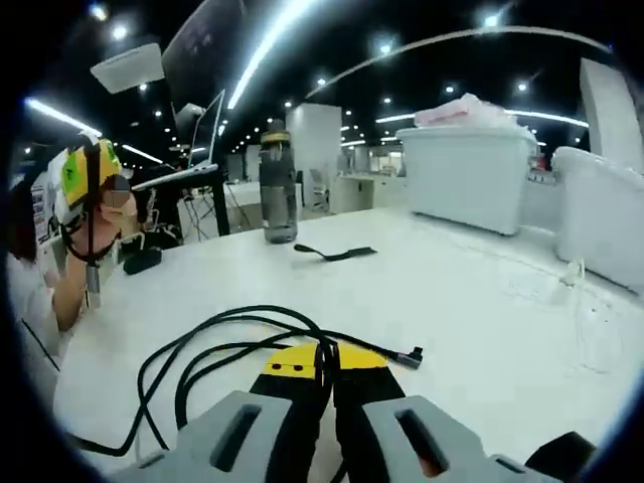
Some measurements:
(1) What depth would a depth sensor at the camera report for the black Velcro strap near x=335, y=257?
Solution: 34.9 cm
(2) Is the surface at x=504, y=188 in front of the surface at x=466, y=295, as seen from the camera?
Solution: no
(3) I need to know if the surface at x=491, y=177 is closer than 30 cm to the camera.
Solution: no
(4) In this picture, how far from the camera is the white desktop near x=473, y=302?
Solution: 20.8 cm
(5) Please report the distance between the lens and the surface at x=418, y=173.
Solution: 60.5 cm
